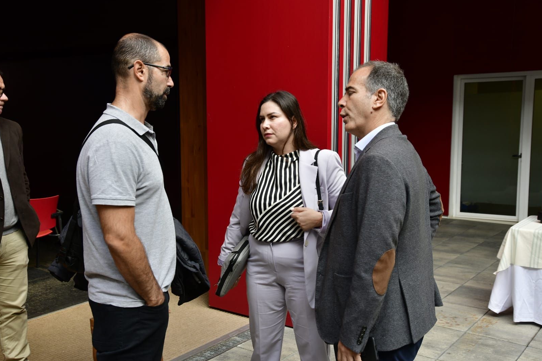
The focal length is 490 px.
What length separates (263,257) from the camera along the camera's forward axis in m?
2.34

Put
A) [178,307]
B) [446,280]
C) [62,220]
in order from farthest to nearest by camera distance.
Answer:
[62,220] → [446,280] → [178,307]

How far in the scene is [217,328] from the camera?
11.9 ft

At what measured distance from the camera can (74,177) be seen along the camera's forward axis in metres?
8.36

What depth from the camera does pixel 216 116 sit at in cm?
378

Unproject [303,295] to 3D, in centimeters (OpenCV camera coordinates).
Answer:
(15, 54, 229)

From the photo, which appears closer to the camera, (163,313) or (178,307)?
(163,313)

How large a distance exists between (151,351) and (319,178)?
115 cm

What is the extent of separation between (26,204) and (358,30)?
2.44 meters

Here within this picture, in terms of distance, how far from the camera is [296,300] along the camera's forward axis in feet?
7.58

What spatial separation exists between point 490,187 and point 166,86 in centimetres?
795

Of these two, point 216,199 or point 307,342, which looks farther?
point 216,199

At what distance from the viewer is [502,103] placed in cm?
830

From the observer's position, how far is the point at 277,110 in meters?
2.41

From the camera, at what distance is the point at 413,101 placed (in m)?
9.05

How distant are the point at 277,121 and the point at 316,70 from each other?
3.40ft

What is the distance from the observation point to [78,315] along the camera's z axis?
153 inches

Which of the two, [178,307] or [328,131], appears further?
[178,307]

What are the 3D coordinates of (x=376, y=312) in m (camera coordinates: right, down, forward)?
(0.32, 0.40, 1.48)

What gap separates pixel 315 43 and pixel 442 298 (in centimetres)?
258

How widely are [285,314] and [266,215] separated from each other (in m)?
0.51

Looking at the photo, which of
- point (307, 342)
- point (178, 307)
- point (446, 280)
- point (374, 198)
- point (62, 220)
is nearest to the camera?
point (374, 198)

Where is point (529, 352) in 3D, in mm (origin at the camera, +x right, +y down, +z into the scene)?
(1726, 1145, 3246)
